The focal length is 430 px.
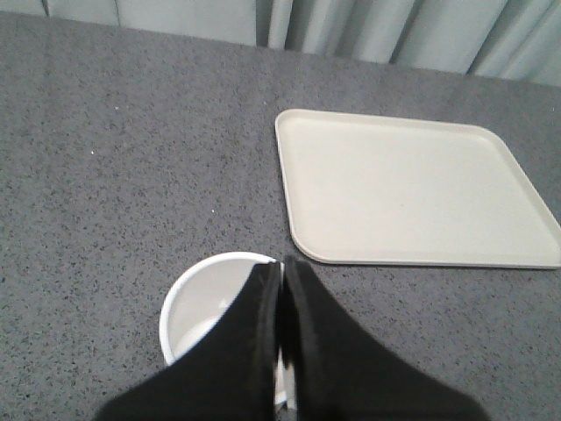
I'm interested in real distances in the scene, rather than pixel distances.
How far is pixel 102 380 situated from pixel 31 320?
0.069 meters

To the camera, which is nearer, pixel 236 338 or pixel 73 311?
pixel 236 338

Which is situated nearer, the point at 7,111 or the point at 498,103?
the point at 7,111

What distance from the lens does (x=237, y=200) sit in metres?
0.419

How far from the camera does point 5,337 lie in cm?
29.6

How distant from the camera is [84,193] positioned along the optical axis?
38.8cm

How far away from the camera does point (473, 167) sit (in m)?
0.528

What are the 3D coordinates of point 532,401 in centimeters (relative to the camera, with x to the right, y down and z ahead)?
(19.9, 16.7, 34.3)

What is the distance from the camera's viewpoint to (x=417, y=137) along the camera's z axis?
0.546 meters

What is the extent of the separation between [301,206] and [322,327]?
346 mm

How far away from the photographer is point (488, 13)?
0.636 meters

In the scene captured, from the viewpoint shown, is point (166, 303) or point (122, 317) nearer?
point (166, 303)

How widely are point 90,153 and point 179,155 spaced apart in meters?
0.083

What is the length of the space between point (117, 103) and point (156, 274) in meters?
0.224

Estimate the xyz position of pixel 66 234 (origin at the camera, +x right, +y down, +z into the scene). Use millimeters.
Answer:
(-177, 36, 357)

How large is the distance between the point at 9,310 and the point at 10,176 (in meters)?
0.133

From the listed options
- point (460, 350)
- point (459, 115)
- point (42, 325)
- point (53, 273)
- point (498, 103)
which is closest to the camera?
point (42, 325)

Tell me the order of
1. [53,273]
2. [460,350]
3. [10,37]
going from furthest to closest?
[10,37] > [460,350] > [53,273]

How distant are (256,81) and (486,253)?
34.1cm

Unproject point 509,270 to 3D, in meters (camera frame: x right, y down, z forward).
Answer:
(0.226, 0.079, 0.429)

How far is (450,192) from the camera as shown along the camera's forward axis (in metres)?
0.488

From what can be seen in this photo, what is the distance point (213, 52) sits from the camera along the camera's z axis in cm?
59.1

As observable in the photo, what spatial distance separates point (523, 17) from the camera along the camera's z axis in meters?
0.644
